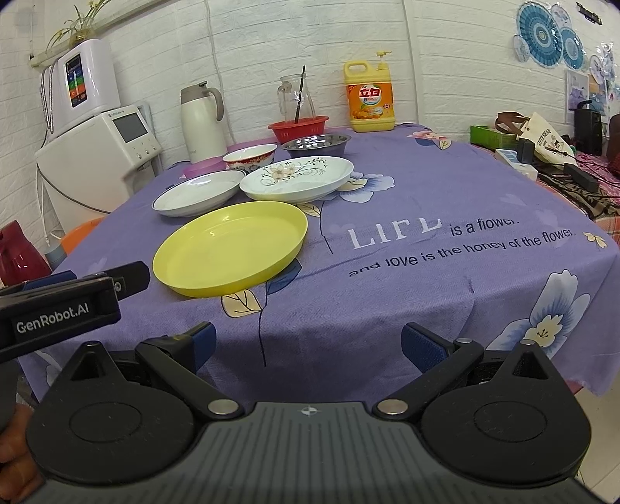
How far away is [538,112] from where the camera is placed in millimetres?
841

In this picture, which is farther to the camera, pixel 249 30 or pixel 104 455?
pixel 249 30

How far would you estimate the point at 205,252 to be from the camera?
32.2 cm

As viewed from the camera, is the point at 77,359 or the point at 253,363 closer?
the point at 77,359

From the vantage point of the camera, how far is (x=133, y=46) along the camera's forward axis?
69.8 centimetres

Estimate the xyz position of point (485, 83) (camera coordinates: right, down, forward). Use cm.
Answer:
(66.1, -63.9, 80.8)

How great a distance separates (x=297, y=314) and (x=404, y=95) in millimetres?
933

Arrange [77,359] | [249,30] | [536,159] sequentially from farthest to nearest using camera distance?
[249,30], [536,159], [77,359]

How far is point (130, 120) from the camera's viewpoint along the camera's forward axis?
75.5 centimetres

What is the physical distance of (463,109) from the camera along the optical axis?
87.0cm

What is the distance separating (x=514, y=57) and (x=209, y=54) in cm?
115.4

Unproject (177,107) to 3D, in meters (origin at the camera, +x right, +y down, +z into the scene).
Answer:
(-0.469, -0.510, 0.852)

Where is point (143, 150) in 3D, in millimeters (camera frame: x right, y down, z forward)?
(-547, -333, 792)

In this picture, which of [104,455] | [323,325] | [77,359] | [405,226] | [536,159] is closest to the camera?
[104,455]

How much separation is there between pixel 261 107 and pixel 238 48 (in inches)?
9.11

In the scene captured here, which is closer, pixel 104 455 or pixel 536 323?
pixel 104 455

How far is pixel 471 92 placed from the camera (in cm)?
83.3

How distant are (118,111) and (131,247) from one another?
652mm

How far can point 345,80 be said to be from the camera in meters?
0.766

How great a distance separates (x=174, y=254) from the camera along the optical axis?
0.324 m

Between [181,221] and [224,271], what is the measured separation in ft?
0.631

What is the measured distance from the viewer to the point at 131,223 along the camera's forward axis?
18.38 inches

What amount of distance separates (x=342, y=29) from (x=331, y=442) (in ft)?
3.401
